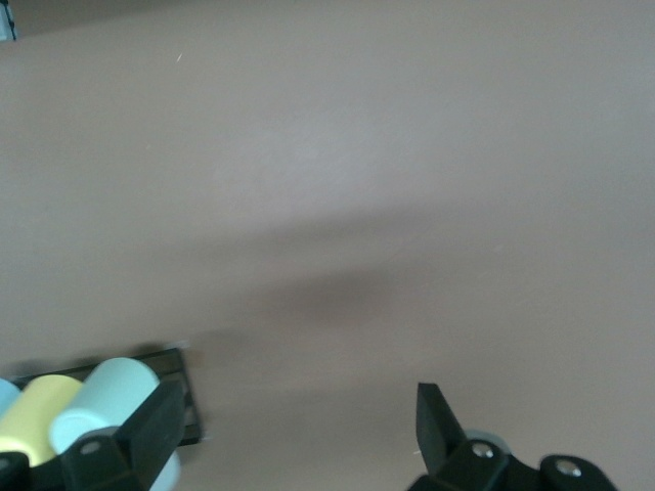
How would you describe where the yellow cup at (26, 421) is, relative to the fingers, on all three gripper axes?
1) 27.8cm left; 13.2cm up; 20.1cm forward 2) 27.8cm left; 13.2cm down; 20.1cm forward 3) 27.8cm right; 13.2cm down; 20.1cm forward 4) 27.8cm right; 13.2cm up; 20.1cm forward
=> 2) 27.8cm left; 13.2cm down; 20.1cm forward
Determine whether the light blue cup at (121, 383) is positioned to the right of the gripper in the frame.
1) Yes 2) No
=> 2) No
I need the approach-axis distance from the fingertips to the light blue cup at (121, 383).
1) 23.2cm 2) 4.6cm 3) 13.6cm 4) 7.9cm
=> 1) 23.2cm
